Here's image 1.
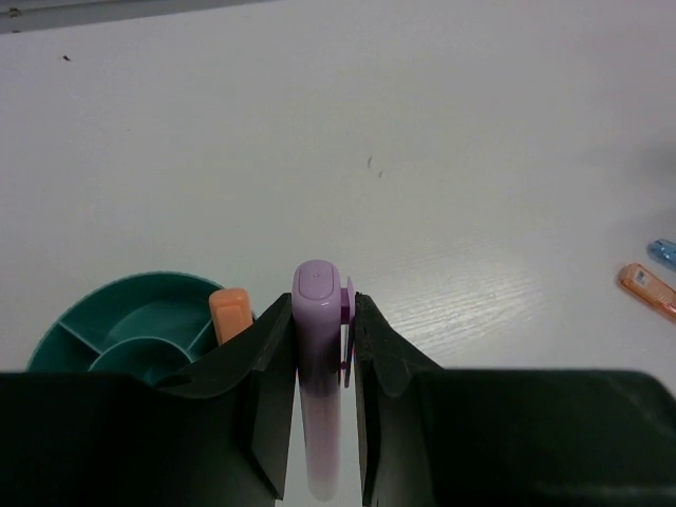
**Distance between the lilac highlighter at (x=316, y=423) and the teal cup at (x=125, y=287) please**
180 mm

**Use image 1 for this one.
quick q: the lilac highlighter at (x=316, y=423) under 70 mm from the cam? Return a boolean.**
False

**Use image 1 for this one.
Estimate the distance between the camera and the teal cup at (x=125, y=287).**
269 mm

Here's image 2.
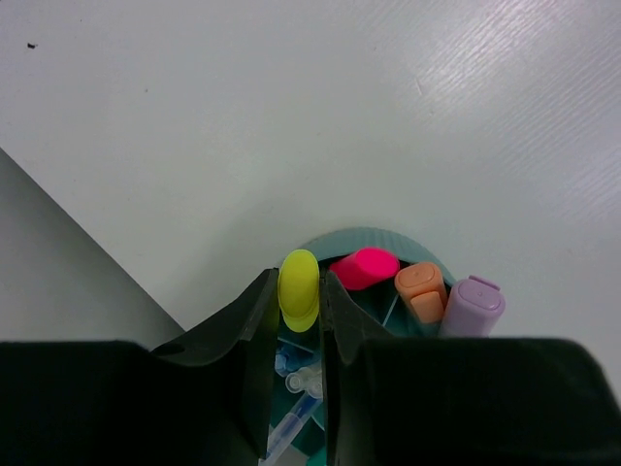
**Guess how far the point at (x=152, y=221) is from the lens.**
326 mm

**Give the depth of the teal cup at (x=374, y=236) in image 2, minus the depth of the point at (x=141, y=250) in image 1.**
-95 mm

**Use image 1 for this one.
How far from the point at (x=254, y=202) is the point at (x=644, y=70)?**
497 mm

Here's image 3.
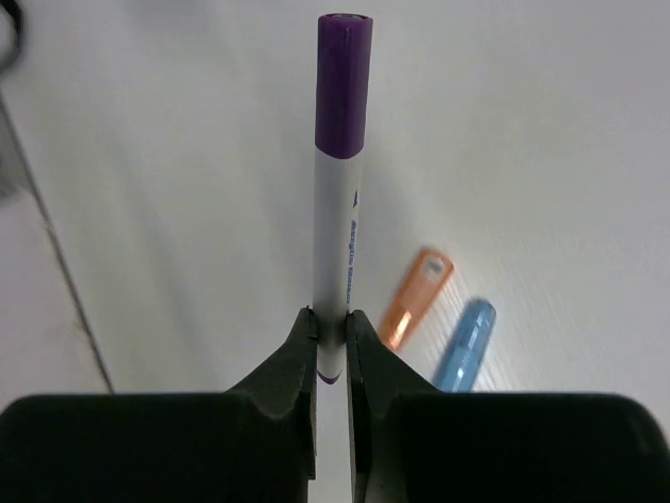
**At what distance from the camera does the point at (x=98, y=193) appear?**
365 mm

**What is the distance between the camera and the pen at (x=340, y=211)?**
120 mm

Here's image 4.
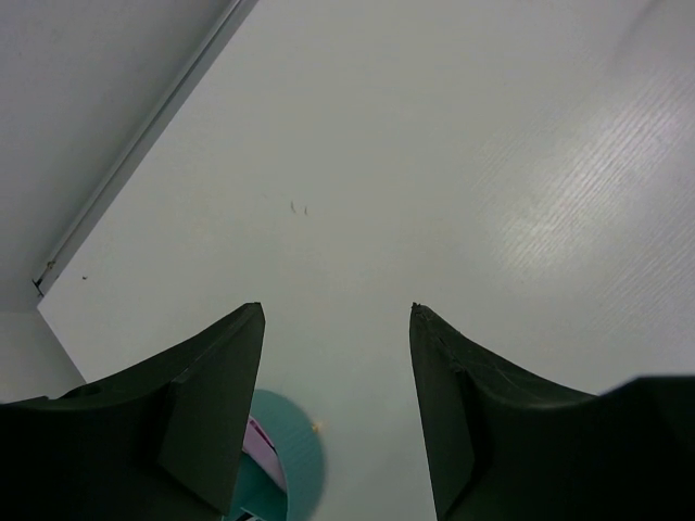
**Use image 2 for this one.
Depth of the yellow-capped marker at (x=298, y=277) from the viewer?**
147 mm

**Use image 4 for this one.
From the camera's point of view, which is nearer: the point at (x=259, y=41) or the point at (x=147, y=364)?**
The point at (x=147, y=364)

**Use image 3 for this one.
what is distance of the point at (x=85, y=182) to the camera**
367 mm

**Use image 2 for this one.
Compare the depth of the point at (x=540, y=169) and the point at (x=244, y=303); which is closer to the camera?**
The point at (x=244, y=303)

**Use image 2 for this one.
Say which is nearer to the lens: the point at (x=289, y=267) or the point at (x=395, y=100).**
The point at (x=289, y=267)

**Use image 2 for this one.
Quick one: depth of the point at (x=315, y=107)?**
285 mm

